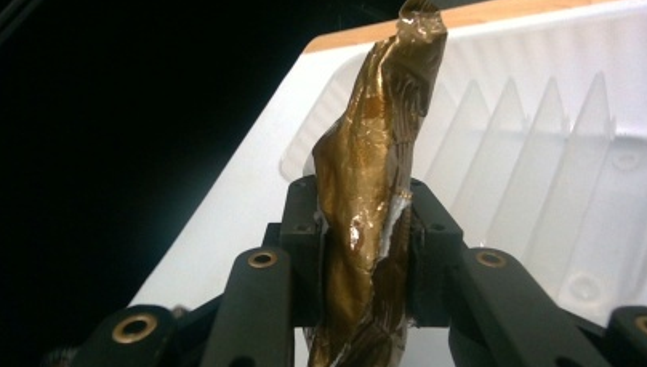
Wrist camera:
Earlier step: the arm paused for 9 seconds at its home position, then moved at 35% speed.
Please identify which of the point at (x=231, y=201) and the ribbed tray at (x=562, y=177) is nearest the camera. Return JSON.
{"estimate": "ribbed tray at (x=562, y=177)"}
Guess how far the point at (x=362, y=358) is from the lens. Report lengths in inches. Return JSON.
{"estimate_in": 3.0}
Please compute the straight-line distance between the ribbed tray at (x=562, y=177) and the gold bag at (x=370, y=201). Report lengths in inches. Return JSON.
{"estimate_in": 8.8}
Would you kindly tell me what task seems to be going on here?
Gripping a shiny gold packet
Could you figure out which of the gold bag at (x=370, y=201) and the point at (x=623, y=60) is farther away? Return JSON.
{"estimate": "point at (x=623, y=60)"}
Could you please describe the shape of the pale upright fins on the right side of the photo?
They are thin and roughly triangular, narrowing to a point at the top.
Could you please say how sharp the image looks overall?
Somewhat soft and slightly grainy
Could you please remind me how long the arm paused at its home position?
9 seconds
